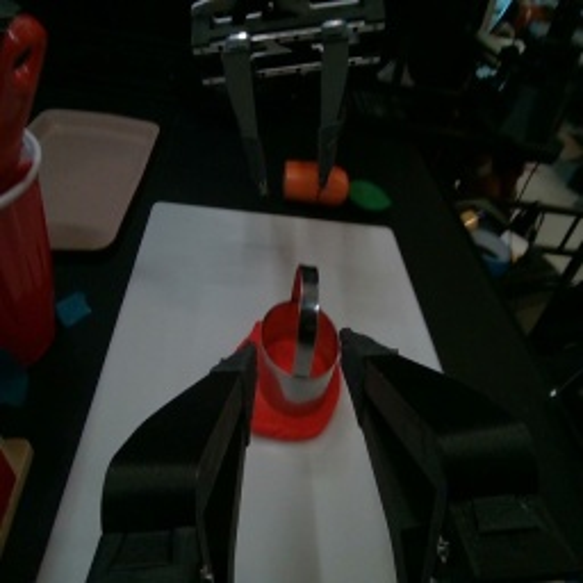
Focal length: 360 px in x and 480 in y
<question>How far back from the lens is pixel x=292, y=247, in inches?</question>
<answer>14.4 in from the camera.</answer>
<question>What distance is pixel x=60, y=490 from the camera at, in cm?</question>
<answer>It's roughly 20.1 cm from the lens.</answer>
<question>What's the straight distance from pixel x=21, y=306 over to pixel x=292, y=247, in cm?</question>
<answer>About 22.8 cm.</answer>
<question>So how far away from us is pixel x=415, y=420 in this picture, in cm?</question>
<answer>8.2 cm from the camera.</answer>
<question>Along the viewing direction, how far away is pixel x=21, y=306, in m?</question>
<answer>The depth is 0.217 m.</answer>
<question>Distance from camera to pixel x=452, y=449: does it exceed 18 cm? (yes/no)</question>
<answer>no</answer>
